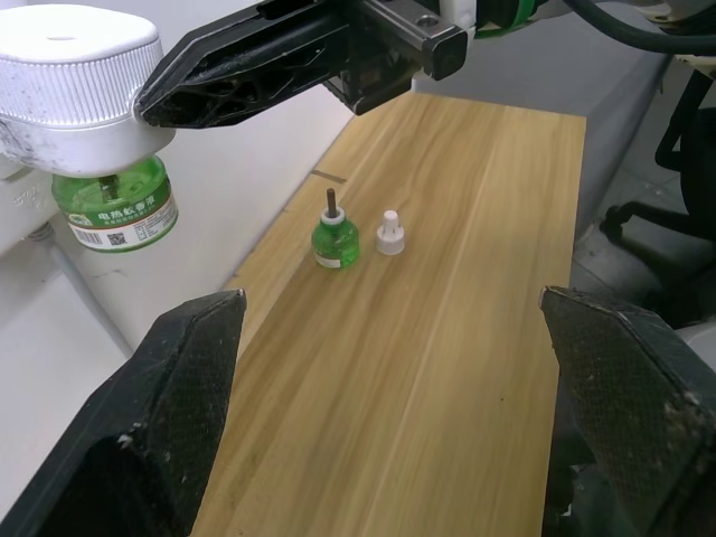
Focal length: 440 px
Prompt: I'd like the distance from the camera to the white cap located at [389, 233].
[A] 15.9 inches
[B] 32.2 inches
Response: A

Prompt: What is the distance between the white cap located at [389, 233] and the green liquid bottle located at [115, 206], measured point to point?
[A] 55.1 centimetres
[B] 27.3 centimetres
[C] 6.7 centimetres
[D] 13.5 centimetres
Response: B

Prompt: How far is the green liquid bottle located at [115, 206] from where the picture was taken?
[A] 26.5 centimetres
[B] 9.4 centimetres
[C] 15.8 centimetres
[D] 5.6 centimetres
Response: C

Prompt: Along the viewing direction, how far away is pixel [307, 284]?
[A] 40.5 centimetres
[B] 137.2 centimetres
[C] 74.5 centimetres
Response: A

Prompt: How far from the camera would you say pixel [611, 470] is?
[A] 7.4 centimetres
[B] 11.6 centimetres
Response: A

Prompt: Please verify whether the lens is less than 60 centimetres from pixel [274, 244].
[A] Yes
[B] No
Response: A

